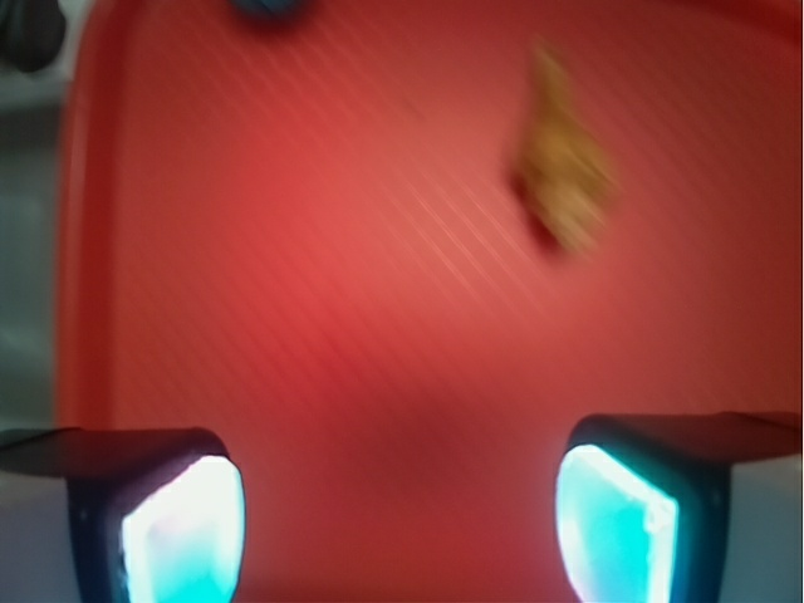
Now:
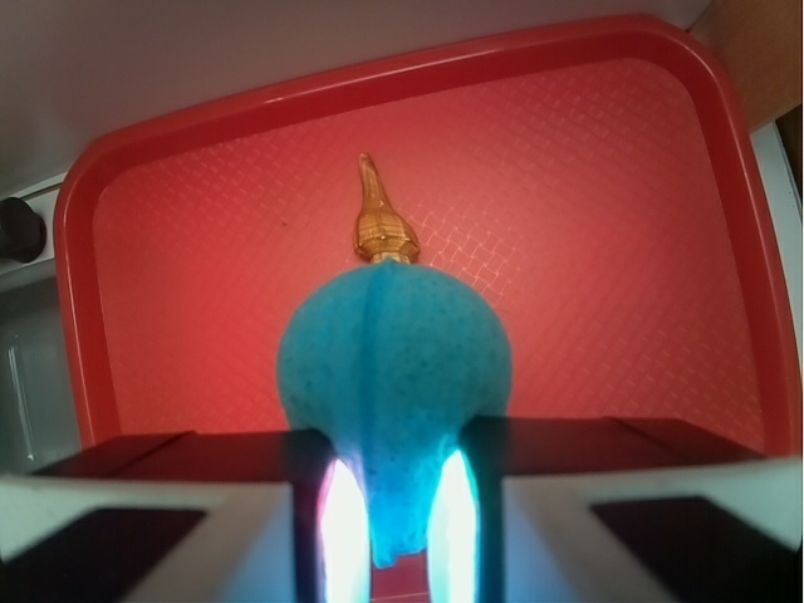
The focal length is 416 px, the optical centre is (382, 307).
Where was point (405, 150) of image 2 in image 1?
[603, 55]
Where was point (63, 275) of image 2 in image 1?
[78, 103]
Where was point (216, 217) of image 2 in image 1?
[317, 74]
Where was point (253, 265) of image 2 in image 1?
[354, 155]
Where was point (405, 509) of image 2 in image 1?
moved
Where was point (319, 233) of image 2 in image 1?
[460, 134]
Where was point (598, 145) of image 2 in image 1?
out of view
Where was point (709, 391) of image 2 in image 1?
out of view
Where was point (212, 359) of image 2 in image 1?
[265, 272]
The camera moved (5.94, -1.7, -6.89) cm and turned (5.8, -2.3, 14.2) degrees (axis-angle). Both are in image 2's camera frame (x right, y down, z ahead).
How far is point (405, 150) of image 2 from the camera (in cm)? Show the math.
Same point in image 1: (603, 55)
Lens distortion: too large to triangulate
Depth by eye: about 24.1 cm
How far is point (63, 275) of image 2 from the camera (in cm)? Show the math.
Same point in image 1: (78, 103)
Lens distortion: too large to triangulate
Depth by eye: about 24.8 cm
